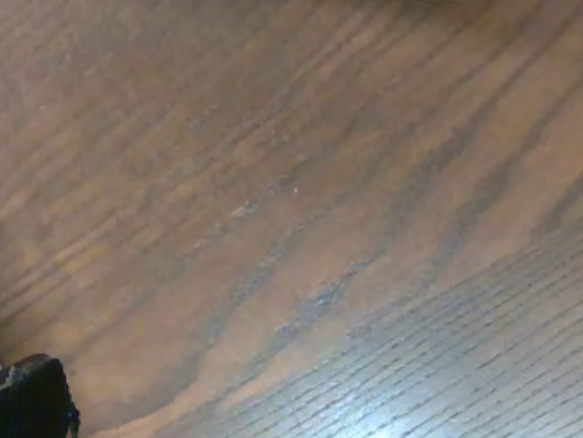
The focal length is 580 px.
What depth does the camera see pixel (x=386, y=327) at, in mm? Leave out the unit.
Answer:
220
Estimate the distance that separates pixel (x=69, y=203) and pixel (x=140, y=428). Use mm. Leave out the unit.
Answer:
97
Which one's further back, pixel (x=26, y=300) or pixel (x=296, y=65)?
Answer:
pixel (x=26, y=300)
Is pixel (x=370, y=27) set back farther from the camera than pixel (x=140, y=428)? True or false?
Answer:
False
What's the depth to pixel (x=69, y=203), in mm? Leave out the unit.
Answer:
246
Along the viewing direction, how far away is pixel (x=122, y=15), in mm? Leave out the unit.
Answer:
232
